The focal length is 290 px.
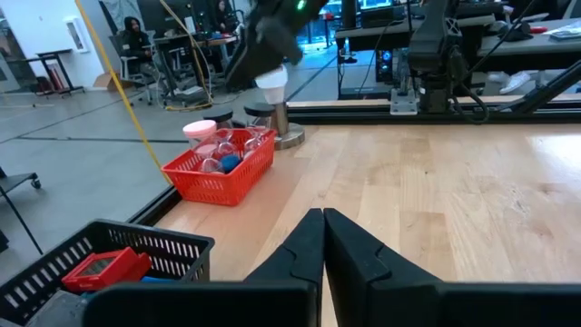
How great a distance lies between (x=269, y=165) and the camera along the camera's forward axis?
0.47m

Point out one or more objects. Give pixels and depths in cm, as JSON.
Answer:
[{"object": "white ball-topped stand", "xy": [271, 91], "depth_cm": 51.4}]

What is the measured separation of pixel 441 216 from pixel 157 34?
14.234ft

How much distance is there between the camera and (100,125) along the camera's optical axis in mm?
3749

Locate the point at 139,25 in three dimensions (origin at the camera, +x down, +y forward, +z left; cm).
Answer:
(-189.9, 392.7, 206.8)

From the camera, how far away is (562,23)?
0.91 m

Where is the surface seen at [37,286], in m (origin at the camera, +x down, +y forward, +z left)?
(0.106, 0.258, 0.226)

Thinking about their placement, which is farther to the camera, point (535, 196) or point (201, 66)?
point (201, 66)

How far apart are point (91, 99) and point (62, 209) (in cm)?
399.5

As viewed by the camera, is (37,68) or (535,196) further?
(37,68)

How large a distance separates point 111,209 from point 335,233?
7.340 ft

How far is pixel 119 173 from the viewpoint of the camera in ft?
7.93

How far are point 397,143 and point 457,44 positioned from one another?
0.20m

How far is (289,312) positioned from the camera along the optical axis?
0.04 m

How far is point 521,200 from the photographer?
33.3 centimetres

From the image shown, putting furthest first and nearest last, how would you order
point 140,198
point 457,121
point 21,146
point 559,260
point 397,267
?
point 21,146, point 140,198, point 457,121, point 559,260, point 397,267

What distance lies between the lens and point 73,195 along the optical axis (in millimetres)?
2173

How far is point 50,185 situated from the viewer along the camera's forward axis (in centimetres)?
238.0
